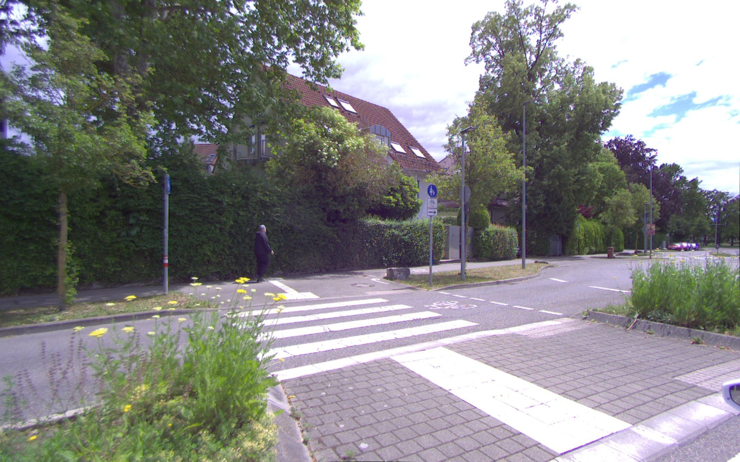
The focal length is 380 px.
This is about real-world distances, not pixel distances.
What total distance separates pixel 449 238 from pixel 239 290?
15129 mm

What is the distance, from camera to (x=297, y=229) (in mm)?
14181

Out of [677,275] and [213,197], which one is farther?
[213,197]

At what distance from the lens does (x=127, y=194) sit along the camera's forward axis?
9.98m

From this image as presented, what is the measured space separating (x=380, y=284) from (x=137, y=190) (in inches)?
279

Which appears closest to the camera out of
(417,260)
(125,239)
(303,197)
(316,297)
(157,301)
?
(157,301)

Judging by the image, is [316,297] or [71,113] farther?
[316,297]

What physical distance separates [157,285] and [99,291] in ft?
4.33

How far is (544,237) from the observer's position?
32.4 m

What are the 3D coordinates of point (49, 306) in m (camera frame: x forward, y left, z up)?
(7.17, 6.10, -1.32)

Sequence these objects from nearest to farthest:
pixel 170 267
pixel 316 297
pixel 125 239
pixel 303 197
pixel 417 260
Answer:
1. pixel 316 297
2. pixel 125 239
3. pixel 170 267
4. pixel 303 197
5. pixel 417 260

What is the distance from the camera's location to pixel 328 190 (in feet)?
49.1

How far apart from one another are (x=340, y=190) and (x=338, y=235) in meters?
1.84

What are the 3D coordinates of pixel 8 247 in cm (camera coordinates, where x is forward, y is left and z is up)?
(851, 818, -29)

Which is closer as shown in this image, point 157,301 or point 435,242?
point 157,301

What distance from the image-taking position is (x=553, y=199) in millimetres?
32691

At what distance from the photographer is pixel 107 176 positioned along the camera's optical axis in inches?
391

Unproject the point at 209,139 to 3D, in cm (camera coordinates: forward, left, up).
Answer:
(1110, 477, 265)

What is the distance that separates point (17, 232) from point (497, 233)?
23502 millimetres

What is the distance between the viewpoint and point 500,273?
14768 millimetres

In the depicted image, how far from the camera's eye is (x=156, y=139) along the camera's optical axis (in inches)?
463

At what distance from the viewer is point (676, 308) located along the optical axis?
20.2 feet

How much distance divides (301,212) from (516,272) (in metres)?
8.78
